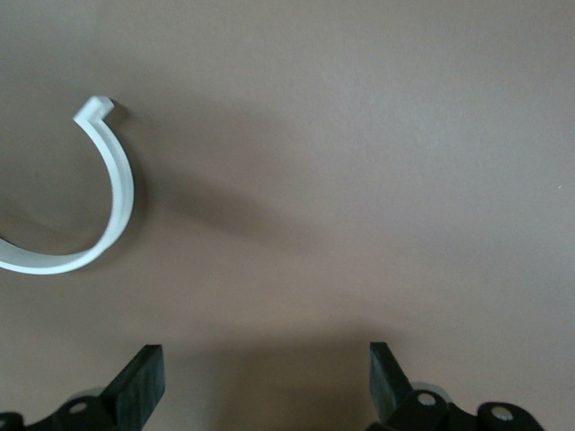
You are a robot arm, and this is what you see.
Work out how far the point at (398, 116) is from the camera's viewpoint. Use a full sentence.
The picture puts the point at (398, 116) at a depth of 0.300 meters.
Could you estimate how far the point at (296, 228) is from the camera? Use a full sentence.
The distance from the camera to the point at (296, 228) is 0.328 meters.
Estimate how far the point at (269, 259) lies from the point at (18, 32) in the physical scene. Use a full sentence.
The straight-line distance between the point at (18, 32) and the point at (269, 259) is 0.272 meters.
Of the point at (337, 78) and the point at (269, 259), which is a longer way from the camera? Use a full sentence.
In terms of distance to the camera, between the point at (337, 78) and the point at (269, 259) the larger belongs to the point at (269, 259).
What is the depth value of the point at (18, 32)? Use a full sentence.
From the lens, the point at (18, 32) is about 0.269 meters away.
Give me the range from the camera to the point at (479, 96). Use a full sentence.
Looking through the camera, the point at (479, 96) is about 0.298 meters away.
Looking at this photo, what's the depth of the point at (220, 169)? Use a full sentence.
Along the camera's viewing axis, the point at (220, 169) is 0.308 meters out.
